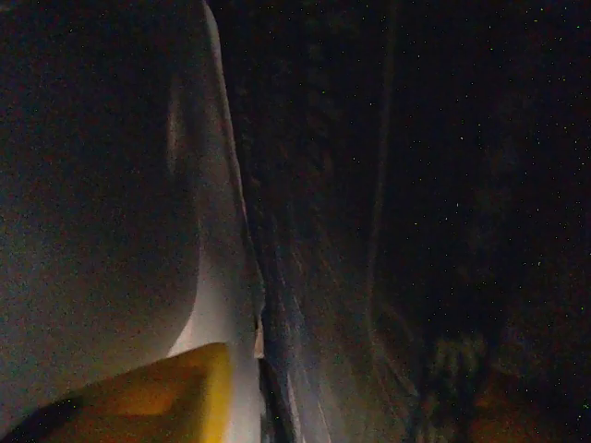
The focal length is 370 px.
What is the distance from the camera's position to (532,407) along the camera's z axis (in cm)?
6.0

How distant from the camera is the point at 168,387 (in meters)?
0.07

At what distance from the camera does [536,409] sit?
5.9 cm

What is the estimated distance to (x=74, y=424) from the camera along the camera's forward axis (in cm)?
5.9

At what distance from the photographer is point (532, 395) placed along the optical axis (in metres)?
0.06

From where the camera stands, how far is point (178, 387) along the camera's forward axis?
0.227ft

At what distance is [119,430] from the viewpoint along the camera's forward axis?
58mm

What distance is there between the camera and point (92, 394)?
67mm
